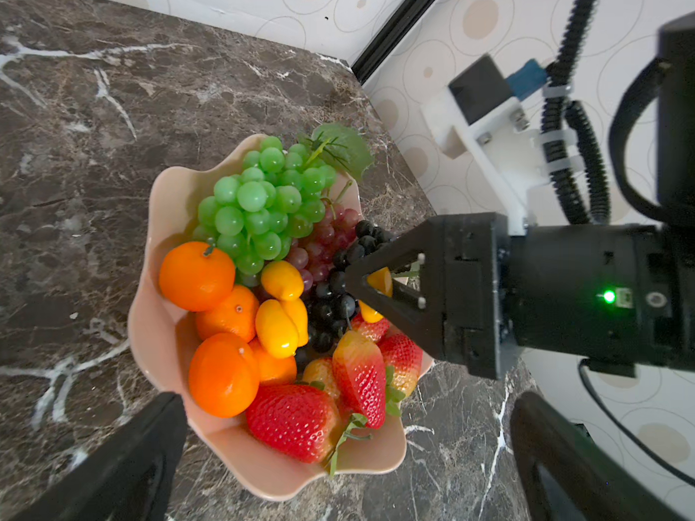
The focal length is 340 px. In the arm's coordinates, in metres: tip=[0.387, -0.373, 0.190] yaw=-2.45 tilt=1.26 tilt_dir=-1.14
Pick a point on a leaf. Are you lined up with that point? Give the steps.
Leaf: at (346, 153)
Going straight down, the gripper lands at: (160, 474)
Gap right in the picture ≈ 0.058 m
Gap up in the picture ≈ 0.217 m
Picture right, in the arm's axes = (cos(yaw), sin(yaw)) = (cos(-2.45), sin(-2.45)) = (-0.770, -0.638)
Picture up, in the arm's axes = (-sin(yaw), cos(yaw)) = (0.638, -0.770)
Move = gap right × picture right + gap up × picture up = 0.058 × (-0.770, -0.638) + 0.217 × (0.638, -0.770) = (0.094, -0.204) m
Goal = tip + move = (0.387, -0.373) + (0.094, -0.204) = (0.481, -0.577) m
Length of the move = √(0.094² + (-0.204)²) = 0.225 m
Lined up (within 0.02 m)? 0.225 ≥ 0.02, so no
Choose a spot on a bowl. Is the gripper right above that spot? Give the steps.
Bowl: at (163, 338)
Going straight down, the gripper lands at: (160, 474)
Gap right in the picture ≈ -0.031 m
Gap up in the picture ≈ 0.053 m
Picture right, in the arm's axes = (cos(yaw), sin(yaw)) = (cos(-2.45), sin(-2.45)) = (-0.770, -0.638)
Picture up, in the arm's axes = (-sin(yaw), cos(yaw)) = (0.638, -0.770)
Move = gap right × picture right + gap up × picture up = -0.031 × (-0.770, -0.638) + 0.053 × (0.638, -0.770) = (0.058, -0.021) m
Goal = tip + move = (0.387, -0.373) + (0.058, -0.021) = (0.445, -0.394) m
Length of the move = √(0.058² + (-0.021)²) = 0.062 m
Lined up (within 0.02 m)? 0.062 ≥ 0.02, so no
